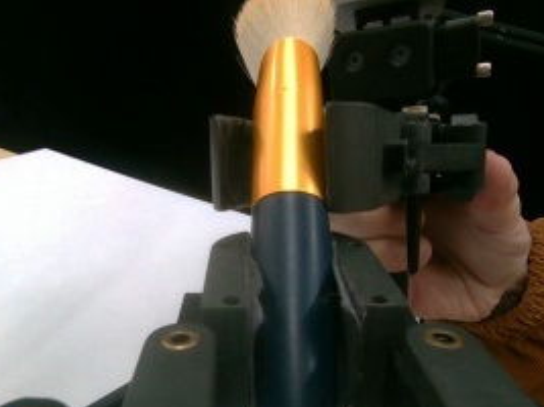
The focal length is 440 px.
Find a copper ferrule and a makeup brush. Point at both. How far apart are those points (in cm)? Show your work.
Copper ferrule: pixel (288, 104), depth ≈ 9.4 cm
Makeup brush: pixel (284, 25), depth ≈ 10.4 cm
Gap in the image plane ≈ 2.2 cm
Depth gap = 10.4 - 9.4 = 1.0 cm
Total distance = √(gap in the image plane² + depth gap²) = √(2.2² + 1.0²) = 2.4 cm
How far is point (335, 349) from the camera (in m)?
0.08
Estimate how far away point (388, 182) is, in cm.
10.9
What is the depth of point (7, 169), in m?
0.50
